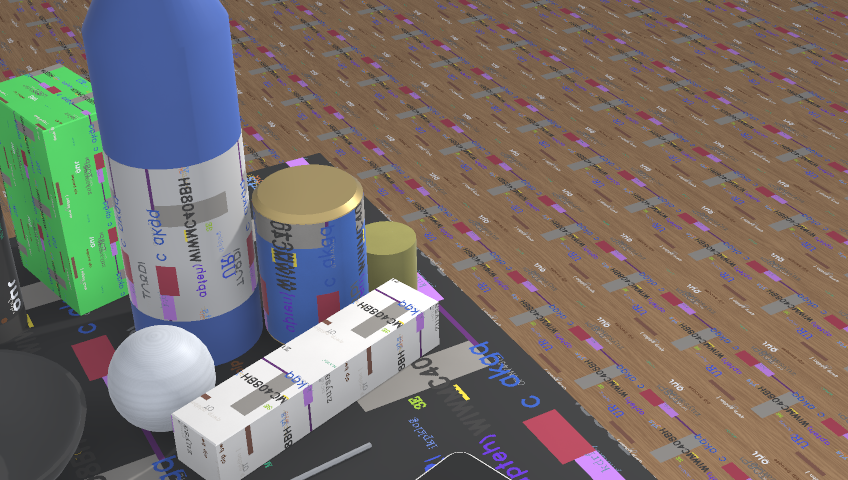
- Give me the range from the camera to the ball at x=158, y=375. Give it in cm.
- 75.0 centimetres
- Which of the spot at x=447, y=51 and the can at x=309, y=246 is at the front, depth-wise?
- The can at x=309, y=246
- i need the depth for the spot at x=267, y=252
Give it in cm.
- 82.2 centimetres
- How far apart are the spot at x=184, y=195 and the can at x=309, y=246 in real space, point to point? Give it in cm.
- 8.8 centimetres
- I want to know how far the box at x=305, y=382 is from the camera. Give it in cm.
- 77.0 centimetres
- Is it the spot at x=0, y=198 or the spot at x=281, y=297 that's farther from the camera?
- The spot at x=0, y=198
